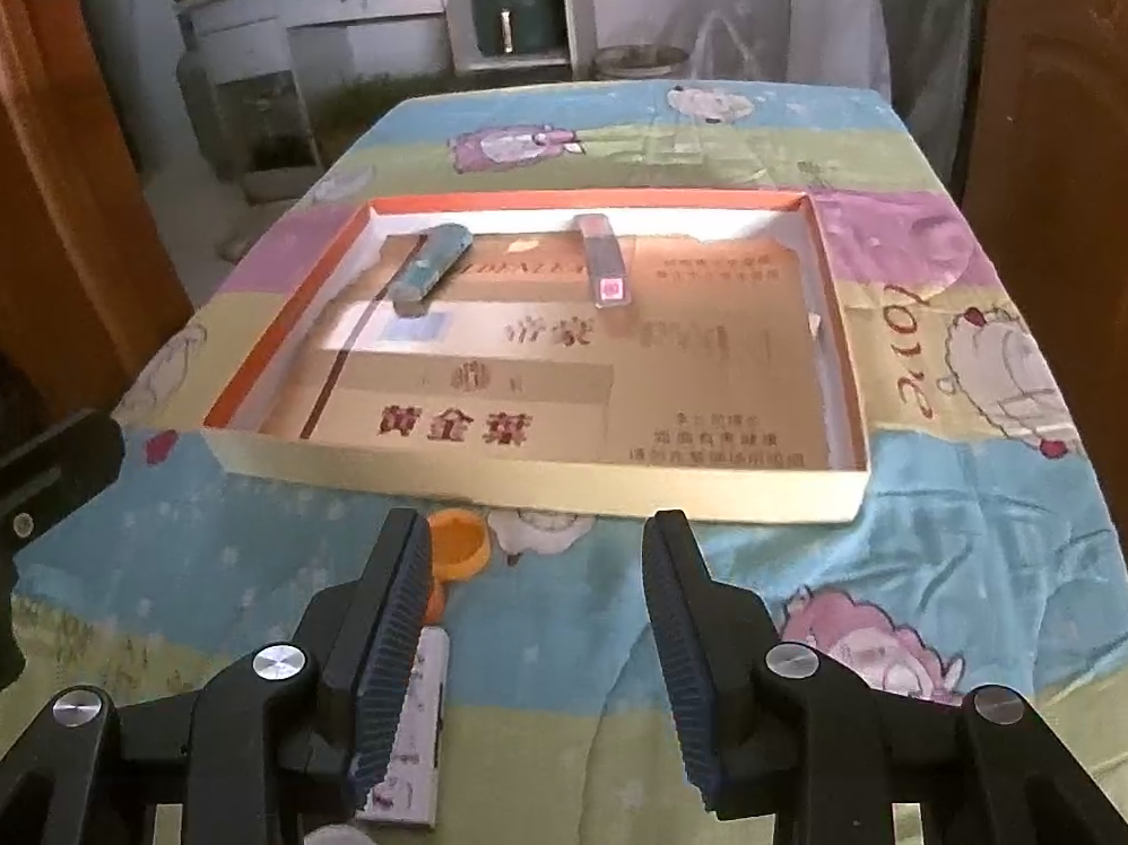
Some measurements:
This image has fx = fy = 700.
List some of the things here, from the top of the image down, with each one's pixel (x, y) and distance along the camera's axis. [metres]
white rectangular box: [725, 390]; 0.327 m
orange plastic ring: [461, 549]; 0.267 m

